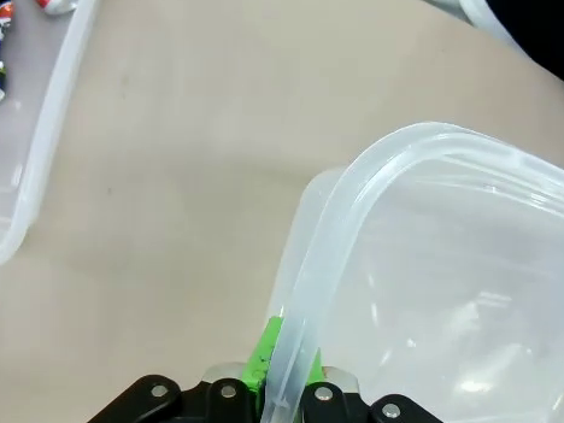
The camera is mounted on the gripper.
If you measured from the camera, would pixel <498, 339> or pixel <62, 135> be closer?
pixel <498, 339>
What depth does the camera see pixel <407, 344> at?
24.0cm
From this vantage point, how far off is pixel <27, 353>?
31.9cm
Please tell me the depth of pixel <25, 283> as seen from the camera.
31.9cm
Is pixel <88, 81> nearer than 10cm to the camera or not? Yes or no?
no
